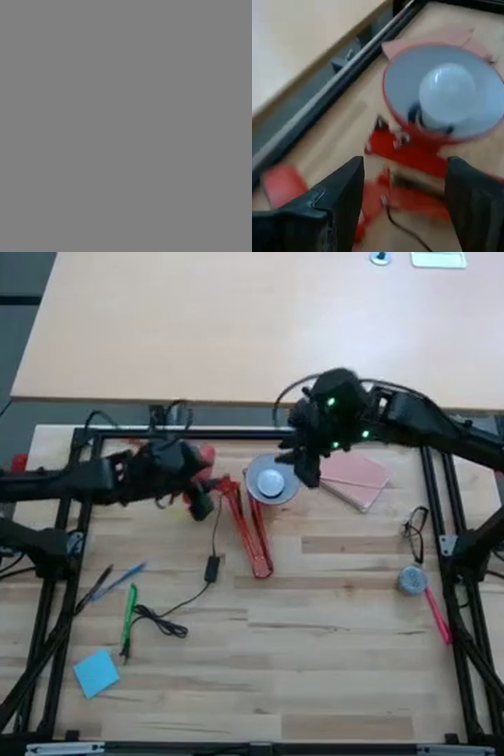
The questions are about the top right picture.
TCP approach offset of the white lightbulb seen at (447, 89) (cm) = 11.8
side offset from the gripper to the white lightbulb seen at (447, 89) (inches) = right: 1.9
